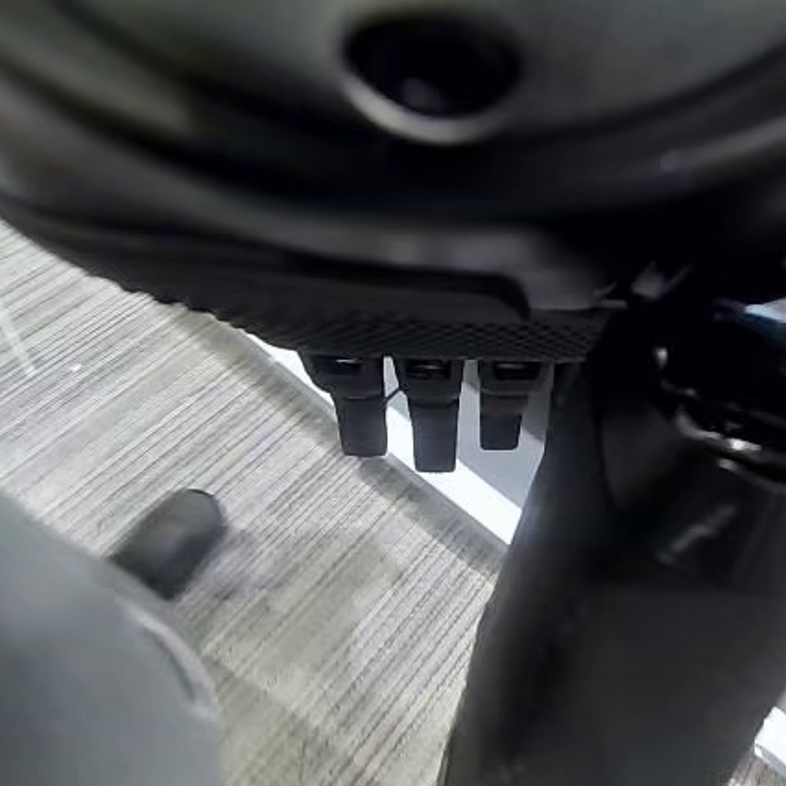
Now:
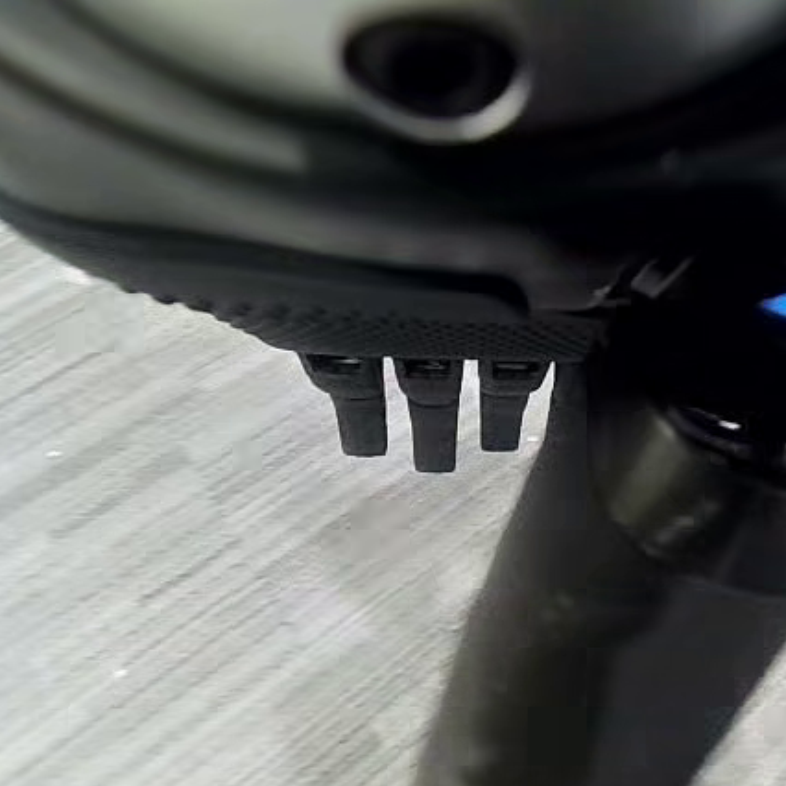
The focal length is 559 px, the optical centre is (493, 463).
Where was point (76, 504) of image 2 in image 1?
out of view
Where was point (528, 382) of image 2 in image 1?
on the gripper
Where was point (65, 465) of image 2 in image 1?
out of view
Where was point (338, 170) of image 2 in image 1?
on the gripper
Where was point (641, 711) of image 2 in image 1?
on the gripper
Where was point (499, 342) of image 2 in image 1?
on the gripper
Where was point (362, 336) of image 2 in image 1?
on the gripper
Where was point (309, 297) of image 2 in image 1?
on the gripper
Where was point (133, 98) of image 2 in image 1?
on the gripper
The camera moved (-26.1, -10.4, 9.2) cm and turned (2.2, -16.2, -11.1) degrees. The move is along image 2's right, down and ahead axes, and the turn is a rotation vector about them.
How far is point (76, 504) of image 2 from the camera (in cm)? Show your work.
Same point in image 1: out of view, so can't triangulate
Depth ≈ 61.8 cm
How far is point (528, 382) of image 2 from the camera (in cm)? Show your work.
Same point in image 1: it moves with the camera, so can't triangulate
Depth ≈ 11.3 cm
